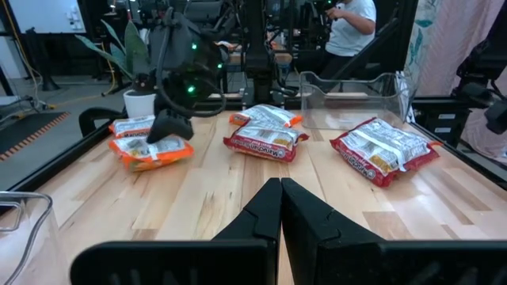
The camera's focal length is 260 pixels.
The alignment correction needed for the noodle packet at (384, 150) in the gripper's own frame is 21 cm right and 10 cm down.
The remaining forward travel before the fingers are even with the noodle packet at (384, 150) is 31 cm.
